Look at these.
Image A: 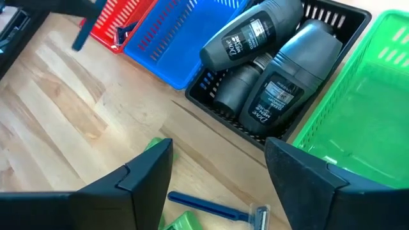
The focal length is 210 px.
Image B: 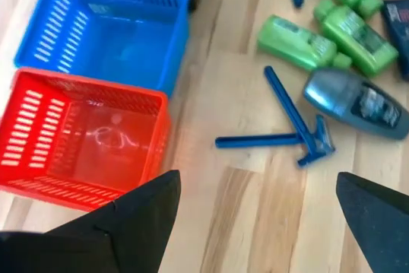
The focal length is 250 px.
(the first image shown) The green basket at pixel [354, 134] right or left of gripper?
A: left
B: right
B
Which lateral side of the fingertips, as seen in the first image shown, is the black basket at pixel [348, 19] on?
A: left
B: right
B
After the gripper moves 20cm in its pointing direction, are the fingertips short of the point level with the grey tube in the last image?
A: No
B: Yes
A
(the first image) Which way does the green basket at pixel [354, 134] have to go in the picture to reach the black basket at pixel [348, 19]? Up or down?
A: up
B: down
A
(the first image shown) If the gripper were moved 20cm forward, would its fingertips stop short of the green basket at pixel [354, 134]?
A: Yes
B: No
B
